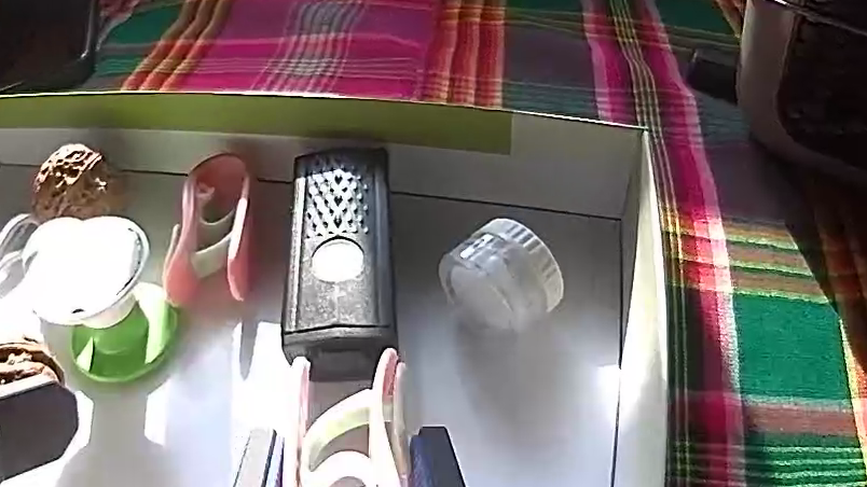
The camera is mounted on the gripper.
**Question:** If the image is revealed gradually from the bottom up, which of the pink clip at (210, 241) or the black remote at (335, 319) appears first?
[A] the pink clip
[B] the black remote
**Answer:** [B] the black remote

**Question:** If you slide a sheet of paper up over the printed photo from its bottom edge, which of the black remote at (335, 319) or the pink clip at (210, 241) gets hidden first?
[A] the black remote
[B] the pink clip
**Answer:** [A] the black remote

